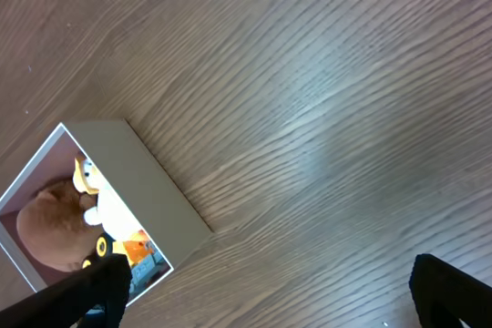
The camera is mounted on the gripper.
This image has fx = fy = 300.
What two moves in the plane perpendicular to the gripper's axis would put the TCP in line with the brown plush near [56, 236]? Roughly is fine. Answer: Aligning the claw with the brown plush near [56, 236] in the gripper's frame takes 26 centimetres to the left and 16 centimetres down.
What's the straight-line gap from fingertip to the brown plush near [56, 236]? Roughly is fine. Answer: 37 centimetres from the fingertips.
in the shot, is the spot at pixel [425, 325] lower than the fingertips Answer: Yes.
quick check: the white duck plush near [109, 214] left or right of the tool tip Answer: Left for the white duck plush near [109, 214].
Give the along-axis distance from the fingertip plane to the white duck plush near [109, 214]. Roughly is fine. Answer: 21 centimetres ahead.
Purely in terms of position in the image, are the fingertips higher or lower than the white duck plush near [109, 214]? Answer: The fingertips are lower in the image.
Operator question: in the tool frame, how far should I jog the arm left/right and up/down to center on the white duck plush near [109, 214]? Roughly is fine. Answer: Go 18 centimetres to the left and 12 centimetres down.
